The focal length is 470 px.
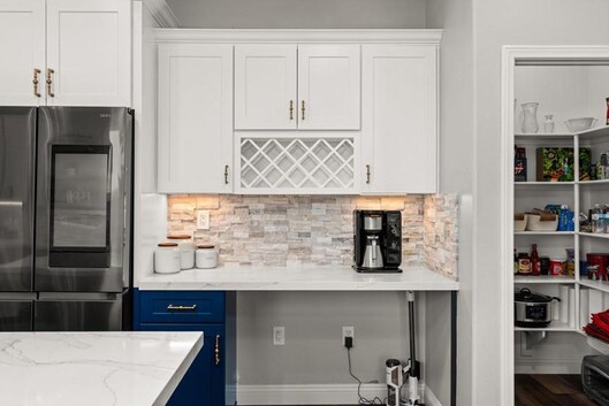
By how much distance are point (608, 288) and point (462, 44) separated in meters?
2.05

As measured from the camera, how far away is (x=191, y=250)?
296cm

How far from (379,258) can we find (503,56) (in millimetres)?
1314

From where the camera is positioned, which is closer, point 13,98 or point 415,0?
point 13,98

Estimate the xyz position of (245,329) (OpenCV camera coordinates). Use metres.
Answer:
(-0.40, 0.86, 3.15)

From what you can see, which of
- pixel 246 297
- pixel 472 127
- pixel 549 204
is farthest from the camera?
pixel 549 204

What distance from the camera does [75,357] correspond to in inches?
47.8

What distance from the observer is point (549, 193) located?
3871 millimetres

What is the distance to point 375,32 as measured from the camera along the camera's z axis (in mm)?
2885

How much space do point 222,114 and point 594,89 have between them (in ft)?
9.97

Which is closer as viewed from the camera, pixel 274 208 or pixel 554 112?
pixel 274 208

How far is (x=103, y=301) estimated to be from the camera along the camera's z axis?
2.40 metres

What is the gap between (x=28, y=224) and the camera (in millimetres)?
2382

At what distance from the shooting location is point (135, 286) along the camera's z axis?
2.51m

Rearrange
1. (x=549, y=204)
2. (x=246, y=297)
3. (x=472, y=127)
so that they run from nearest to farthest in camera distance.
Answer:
(x=472, y=127), (x=246, y=297), (x=549, y=204)

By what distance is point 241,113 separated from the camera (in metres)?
2.87

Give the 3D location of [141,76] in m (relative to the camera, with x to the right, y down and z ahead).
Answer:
(-0.89, -0.69, 2.56)

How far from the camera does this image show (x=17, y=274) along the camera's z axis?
93.9 inches

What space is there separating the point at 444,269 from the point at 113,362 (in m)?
2.03

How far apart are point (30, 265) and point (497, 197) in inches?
94.5

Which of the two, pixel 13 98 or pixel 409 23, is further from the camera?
pixel 409 23

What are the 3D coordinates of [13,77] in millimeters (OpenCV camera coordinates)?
(-1592, -685, 2547)

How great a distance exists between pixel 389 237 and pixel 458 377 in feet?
2.89
